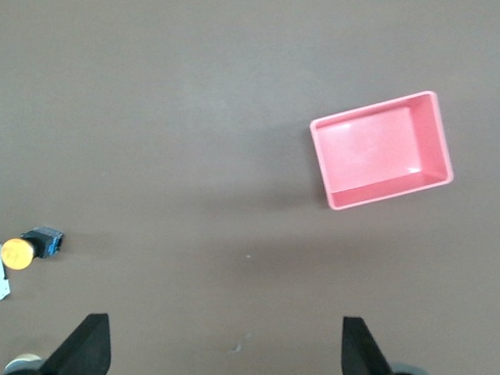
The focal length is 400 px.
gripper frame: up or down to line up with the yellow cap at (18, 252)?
down
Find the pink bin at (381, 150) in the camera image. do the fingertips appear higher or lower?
lower
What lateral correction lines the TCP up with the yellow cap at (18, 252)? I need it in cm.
left: 27.5 cm
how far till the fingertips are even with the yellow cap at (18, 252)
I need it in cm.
31.2 cm
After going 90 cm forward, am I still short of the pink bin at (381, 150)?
no
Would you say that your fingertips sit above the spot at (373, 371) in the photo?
yes
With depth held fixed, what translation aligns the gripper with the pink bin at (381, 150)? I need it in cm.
right: 17.9 cm; up: 6.0 cm
